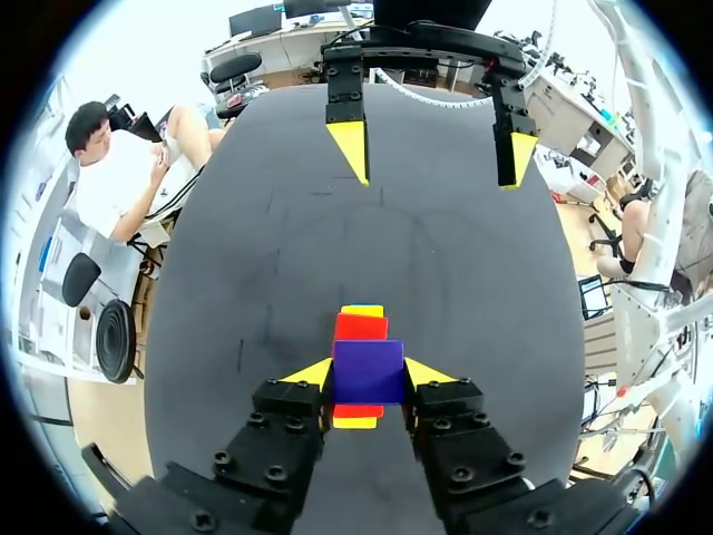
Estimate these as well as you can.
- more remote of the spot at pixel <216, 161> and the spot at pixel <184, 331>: the spot at pixel <216, 161>
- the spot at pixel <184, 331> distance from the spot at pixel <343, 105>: 12.6 inches
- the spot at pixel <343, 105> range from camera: 4.2 inches
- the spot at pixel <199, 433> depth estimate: 7.5 inches
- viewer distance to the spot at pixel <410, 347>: 9.7 inches
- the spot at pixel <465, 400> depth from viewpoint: 2.8 inches
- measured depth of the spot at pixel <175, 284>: 10.3 inches
